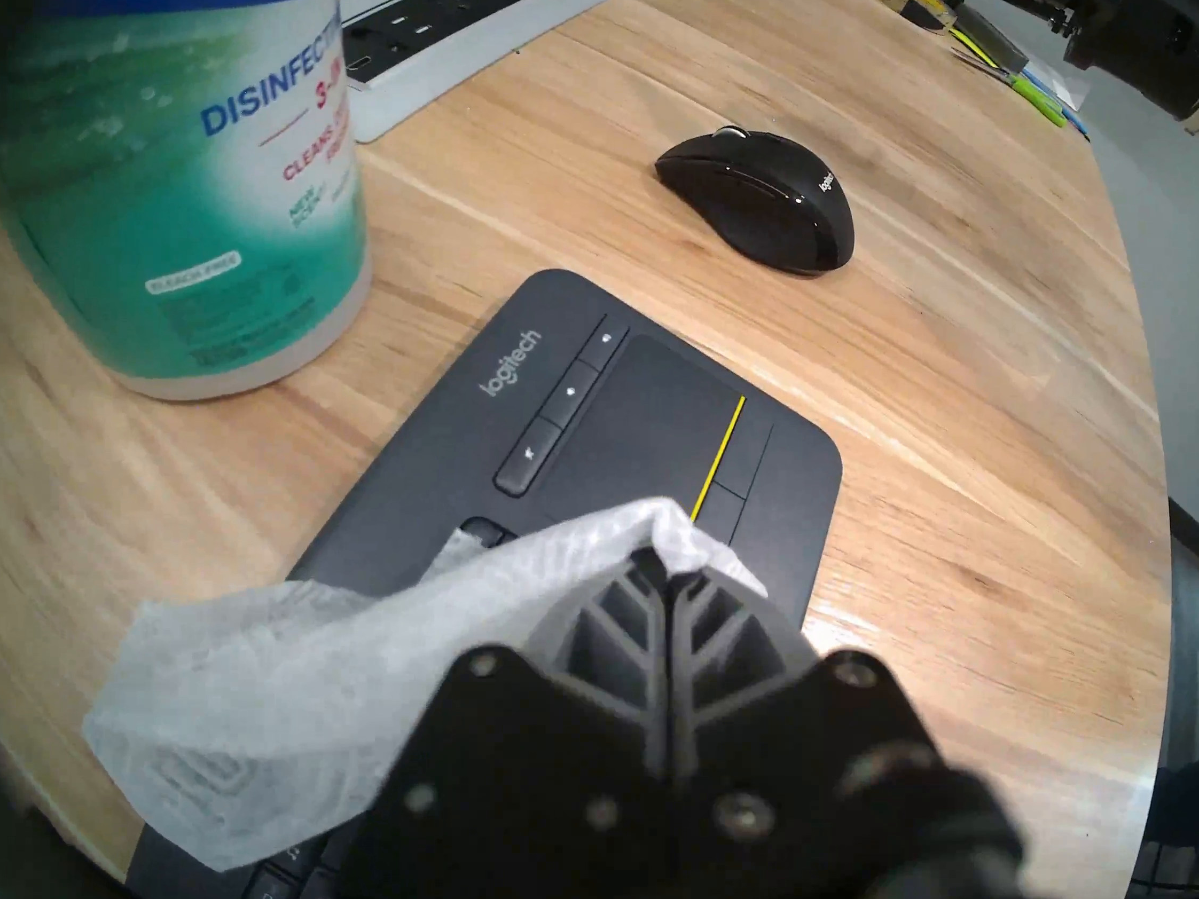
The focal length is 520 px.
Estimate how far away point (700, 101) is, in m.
0.31
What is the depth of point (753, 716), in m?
0.07
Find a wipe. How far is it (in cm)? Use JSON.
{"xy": [253, 718], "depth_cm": 10.4}
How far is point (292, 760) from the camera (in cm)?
10.4
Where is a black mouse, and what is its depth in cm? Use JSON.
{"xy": [761, 188], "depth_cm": 22.9}
